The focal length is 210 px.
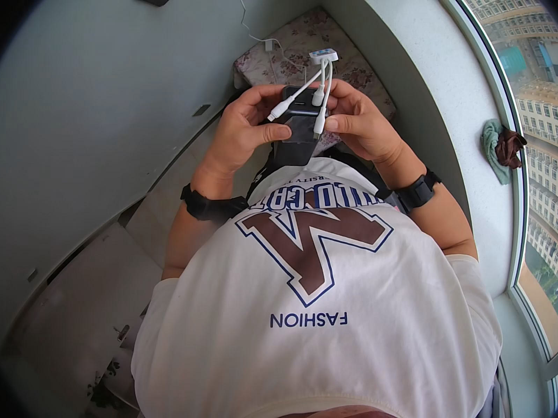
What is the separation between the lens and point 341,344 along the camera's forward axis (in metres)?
0.141

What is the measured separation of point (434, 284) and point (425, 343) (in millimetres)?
58

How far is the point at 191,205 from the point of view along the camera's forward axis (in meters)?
0.285

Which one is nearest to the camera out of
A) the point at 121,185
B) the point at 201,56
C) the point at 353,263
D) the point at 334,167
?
the point at 353,263

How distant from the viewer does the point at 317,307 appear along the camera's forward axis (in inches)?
6.61

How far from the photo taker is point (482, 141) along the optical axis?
0.277 m

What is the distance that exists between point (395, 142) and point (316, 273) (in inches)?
7.52

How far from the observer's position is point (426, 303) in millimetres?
143

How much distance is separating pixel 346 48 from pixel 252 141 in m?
0.632

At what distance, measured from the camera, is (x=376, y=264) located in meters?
0.180

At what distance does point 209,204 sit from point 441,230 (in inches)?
12.92

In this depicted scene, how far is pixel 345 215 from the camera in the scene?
21.6 cm

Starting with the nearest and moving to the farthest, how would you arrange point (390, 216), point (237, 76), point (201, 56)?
point (390, 216), point (201, 56), point (237, 76)

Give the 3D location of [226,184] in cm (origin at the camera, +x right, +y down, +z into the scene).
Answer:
(-7.5, -3.6, 29.9)

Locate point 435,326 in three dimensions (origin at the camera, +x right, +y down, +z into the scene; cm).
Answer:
(13.4, 10.1, 12.6)

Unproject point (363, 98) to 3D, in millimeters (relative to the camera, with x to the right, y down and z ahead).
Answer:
(103, -138, 226)

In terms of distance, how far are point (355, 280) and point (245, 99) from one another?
23.2cm

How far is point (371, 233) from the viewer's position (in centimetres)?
19.8

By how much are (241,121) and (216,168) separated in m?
0.068

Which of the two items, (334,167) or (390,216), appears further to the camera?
(334,167)

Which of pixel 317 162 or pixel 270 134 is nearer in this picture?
pixel 270 134

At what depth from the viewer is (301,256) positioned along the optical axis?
196 mm
